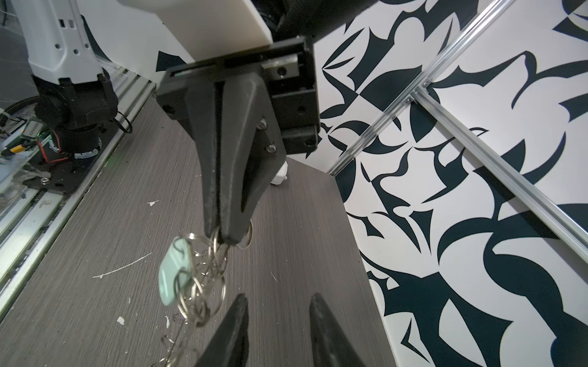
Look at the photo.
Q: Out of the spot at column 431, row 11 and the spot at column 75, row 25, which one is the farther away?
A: the spot at column 431, row 11
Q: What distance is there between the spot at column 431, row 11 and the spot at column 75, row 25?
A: 77.7 cm
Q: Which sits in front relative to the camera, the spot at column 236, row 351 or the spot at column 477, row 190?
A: the spot at column 236, row 351
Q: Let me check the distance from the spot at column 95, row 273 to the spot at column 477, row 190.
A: 77.6 cm
